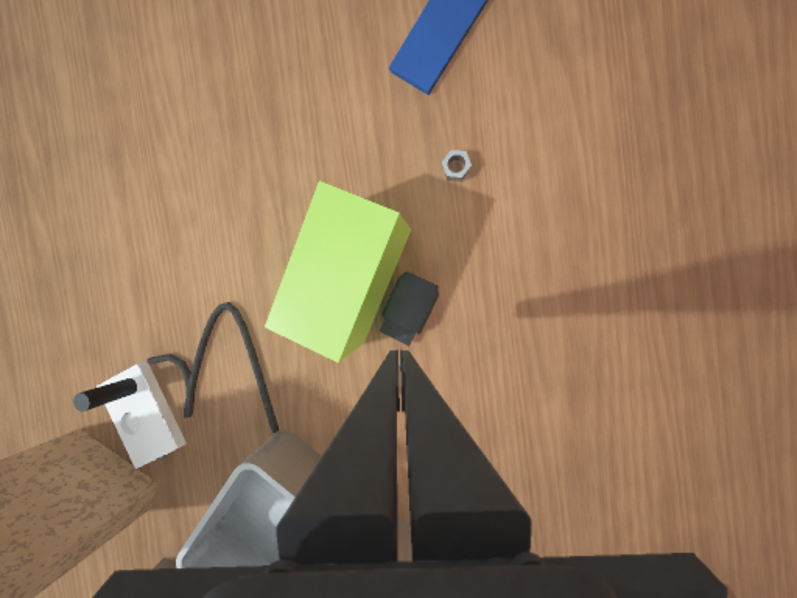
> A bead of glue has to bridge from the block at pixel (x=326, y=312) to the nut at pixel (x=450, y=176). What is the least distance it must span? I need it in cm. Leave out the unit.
4
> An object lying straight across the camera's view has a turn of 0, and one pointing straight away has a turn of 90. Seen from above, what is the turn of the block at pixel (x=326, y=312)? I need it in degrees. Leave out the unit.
67
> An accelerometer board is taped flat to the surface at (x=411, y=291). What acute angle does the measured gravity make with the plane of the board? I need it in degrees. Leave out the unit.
89
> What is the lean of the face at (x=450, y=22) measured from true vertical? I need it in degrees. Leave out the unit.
90
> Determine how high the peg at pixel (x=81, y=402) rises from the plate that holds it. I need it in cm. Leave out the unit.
3
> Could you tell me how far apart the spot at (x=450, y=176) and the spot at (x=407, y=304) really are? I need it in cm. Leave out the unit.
8
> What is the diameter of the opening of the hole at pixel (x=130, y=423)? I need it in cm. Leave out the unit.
2
